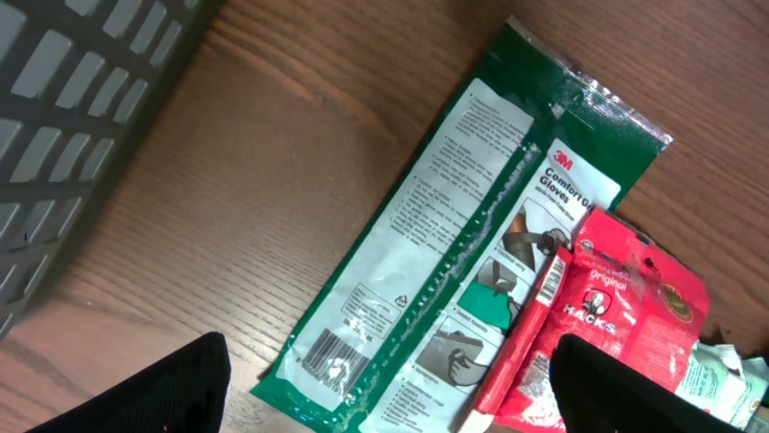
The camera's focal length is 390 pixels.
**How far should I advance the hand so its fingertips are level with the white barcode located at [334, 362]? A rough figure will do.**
0.12 m

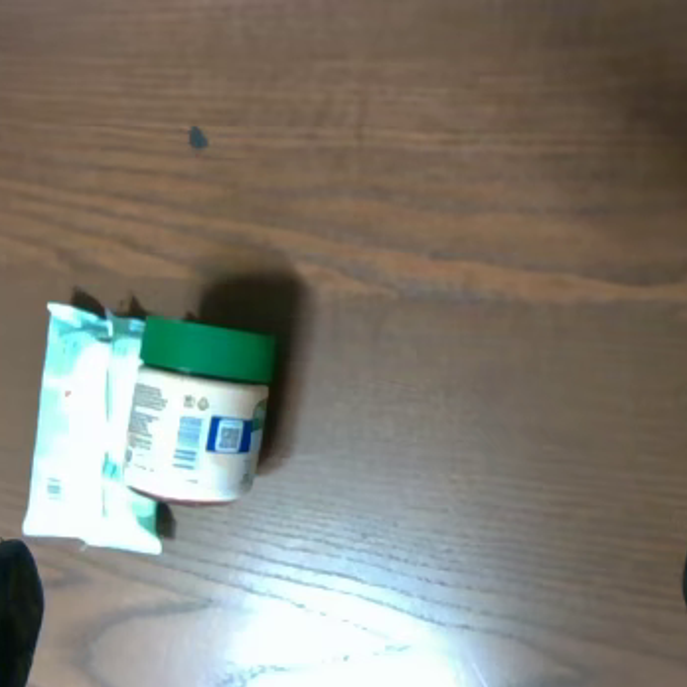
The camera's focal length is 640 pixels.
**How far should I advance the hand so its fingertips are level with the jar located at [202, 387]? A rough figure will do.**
0.19 m

